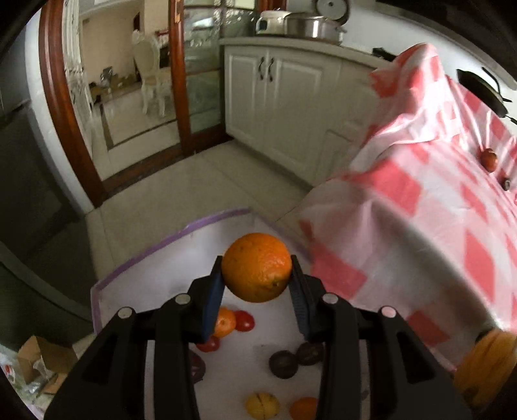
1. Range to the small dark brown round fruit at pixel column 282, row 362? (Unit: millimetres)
Around 206 millimetres
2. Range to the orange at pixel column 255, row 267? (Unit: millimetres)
Around 98 millimetres
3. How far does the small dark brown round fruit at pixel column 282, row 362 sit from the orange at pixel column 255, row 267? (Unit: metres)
Around 0.203 metres
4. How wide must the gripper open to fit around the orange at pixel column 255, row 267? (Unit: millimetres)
Around 38 millimetres
